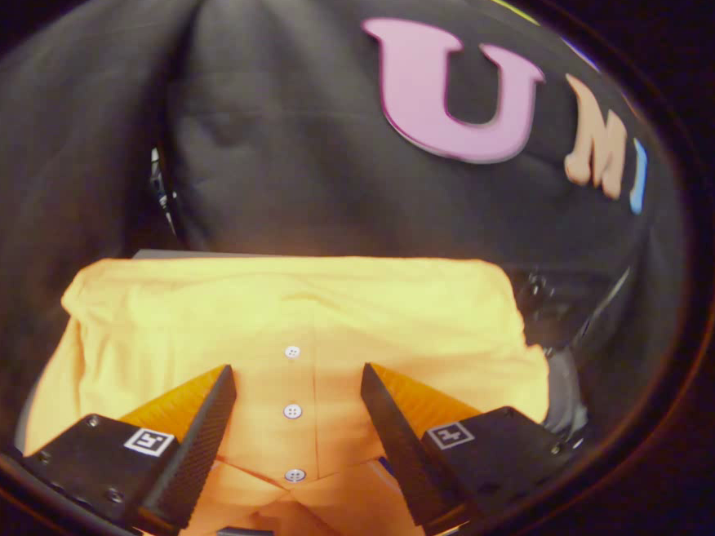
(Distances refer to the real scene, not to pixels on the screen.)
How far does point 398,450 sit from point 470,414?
0.035 m

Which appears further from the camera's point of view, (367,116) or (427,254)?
(427,254)

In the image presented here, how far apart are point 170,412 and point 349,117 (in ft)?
1.538

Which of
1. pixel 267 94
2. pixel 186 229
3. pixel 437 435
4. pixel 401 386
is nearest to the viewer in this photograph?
pixel 437 435

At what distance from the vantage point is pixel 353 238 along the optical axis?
20.46 inches

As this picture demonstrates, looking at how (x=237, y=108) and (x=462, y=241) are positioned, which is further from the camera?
(x=462, y=241)

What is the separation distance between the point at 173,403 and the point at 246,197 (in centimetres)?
45.1

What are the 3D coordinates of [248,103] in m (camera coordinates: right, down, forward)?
(-0.166, -0.327, 0.346)

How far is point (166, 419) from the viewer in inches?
2.72

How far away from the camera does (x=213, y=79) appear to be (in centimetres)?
30.1

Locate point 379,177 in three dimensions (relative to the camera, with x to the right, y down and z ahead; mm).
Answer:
(43, -179, 441)

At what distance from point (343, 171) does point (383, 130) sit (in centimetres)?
11.0

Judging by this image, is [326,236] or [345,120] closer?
[345,120]

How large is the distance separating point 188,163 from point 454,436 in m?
0.555

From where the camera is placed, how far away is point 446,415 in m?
0.094

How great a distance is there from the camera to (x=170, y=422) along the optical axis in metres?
0.068

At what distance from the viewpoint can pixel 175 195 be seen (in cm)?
42.7

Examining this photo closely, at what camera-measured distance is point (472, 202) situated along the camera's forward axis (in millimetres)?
476

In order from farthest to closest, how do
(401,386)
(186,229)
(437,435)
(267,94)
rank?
(186,229) → (267,94) → (401,386) → (437,435)

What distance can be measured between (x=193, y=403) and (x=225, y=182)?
18.16 inches

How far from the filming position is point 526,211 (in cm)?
48.8

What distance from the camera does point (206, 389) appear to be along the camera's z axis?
0.348 ft

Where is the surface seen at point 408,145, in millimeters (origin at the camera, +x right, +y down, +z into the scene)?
(96, -234, 405)
